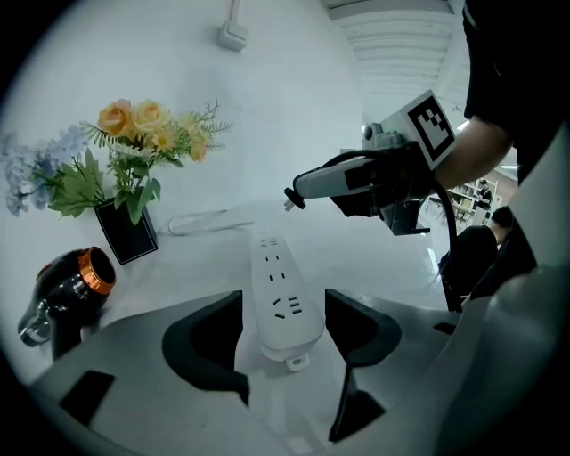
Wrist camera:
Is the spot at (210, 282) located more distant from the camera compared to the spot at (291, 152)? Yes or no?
no

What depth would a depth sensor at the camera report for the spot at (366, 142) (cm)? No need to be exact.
15

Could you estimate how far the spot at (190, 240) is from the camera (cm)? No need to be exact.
26

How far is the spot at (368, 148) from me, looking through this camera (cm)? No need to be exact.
15

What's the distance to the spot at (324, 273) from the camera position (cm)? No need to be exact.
19

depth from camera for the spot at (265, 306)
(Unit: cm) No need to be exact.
11

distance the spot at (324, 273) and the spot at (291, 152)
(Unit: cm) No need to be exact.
58

